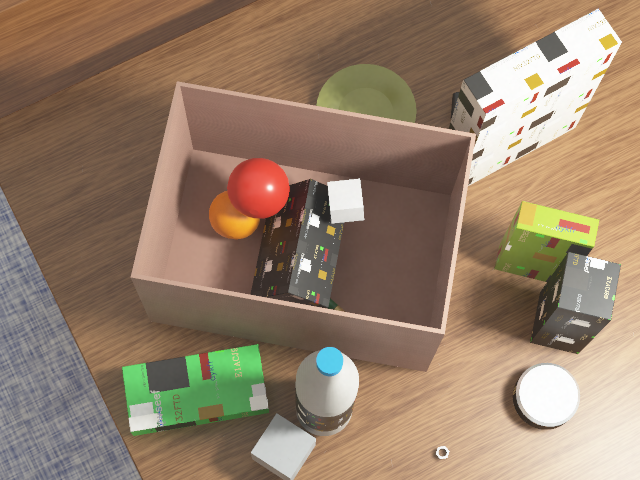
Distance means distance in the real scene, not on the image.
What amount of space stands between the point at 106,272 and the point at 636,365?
0.733 m

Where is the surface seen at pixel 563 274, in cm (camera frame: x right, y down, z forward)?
(29.9, 4.2, 157.7)

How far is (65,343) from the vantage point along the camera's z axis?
2.529 meters

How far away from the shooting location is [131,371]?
1.685 m

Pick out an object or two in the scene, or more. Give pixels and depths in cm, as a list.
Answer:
- box (575, 303): 156.2 cm

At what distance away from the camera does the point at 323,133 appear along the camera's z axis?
5.484ft

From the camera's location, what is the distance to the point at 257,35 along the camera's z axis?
1.874 m

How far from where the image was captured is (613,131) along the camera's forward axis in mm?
1839

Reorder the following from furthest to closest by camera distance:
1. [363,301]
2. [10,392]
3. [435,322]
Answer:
1. [10,392]
2. [363,301]
3. [435,322]

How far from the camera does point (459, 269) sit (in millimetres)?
1773

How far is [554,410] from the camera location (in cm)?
168.1

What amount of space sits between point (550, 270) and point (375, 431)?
318 mm

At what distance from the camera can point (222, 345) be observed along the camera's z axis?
173.5 centimetres

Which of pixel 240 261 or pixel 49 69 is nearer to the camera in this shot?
pixel 240 261

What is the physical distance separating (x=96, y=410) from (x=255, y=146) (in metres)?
0.929

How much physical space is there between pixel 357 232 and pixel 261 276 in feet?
0.532

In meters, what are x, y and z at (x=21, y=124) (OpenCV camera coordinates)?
(-0.425, -0.164, 1.825)

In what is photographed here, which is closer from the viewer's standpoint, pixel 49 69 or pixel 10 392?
pixel 49 69
